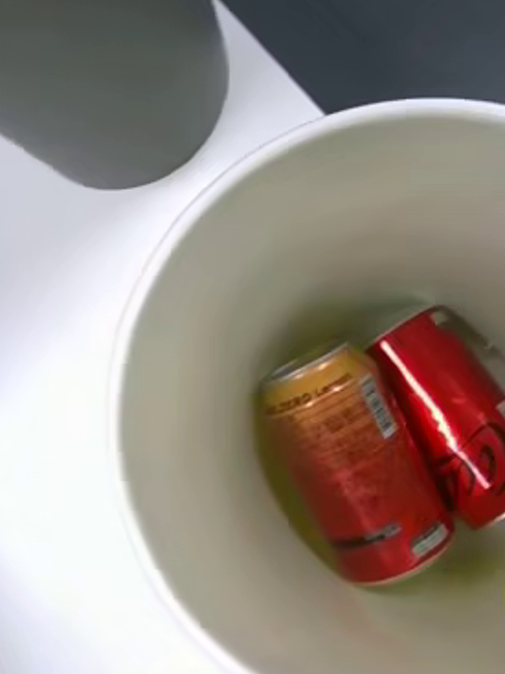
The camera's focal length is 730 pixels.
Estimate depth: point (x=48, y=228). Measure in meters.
0.542 meters.

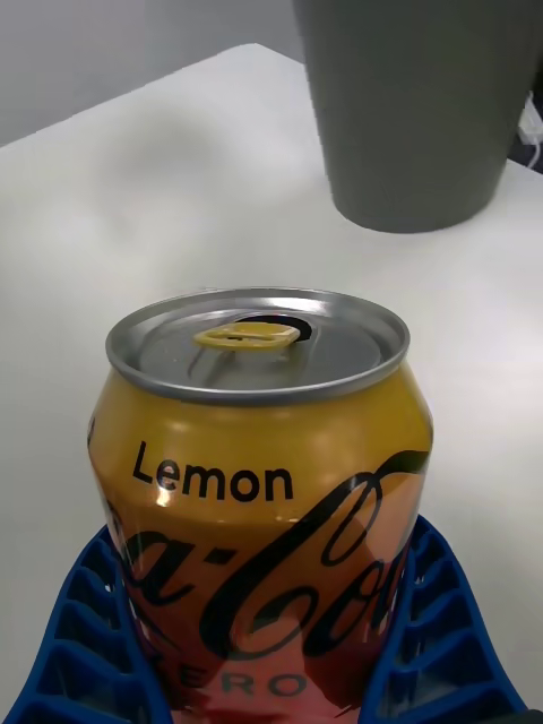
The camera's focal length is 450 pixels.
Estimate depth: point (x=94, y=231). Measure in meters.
0.520 meters.

